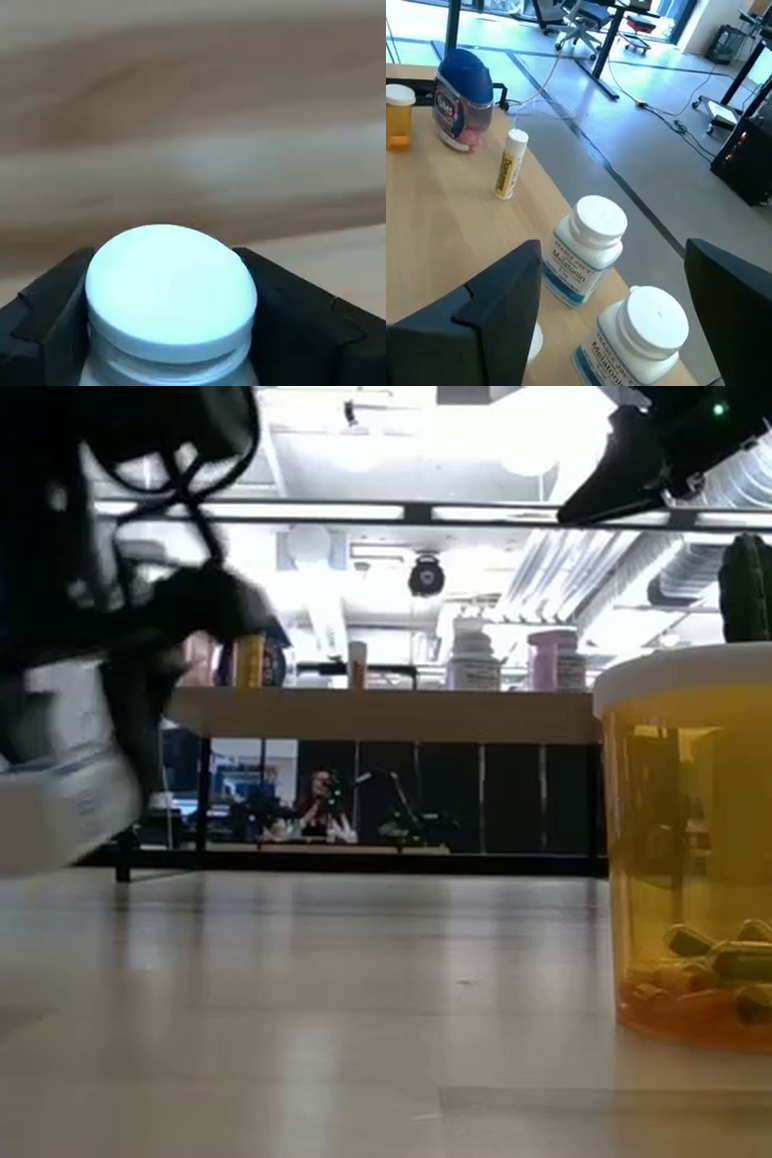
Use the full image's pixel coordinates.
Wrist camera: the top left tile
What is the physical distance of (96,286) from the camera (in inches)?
3.19

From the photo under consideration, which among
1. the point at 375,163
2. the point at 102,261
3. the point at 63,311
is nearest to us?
the point at 63,311

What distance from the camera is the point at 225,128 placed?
0.490ft

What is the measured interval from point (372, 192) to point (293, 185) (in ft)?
0.121

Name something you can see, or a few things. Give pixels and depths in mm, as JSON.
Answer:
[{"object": "white cap", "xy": [168, 281], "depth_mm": 85}]

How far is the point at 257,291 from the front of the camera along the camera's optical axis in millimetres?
87

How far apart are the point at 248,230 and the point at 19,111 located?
0.317ft

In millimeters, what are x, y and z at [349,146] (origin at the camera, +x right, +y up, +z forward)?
(62, 19, 168)

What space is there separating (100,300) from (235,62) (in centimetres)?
10.5

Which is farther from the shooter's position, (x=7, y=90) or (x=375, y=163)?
(x=375, y=163)

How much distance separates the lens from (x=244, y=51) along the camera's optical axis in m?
0.148

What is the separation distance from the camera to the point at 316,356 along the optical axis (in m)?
0.068

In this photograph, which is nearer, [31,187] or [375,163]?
[31,187]

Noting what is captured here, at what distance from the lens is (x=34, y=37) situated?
123mm

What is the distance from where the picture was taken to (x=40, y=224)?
131 millimetres

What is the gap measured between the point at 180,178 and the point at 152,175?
0.43 inches

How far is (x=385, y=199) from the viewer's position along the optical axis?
0.580 ft

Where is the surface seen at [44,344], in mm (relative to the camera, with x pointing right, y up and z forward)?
(-23, -24, 57)
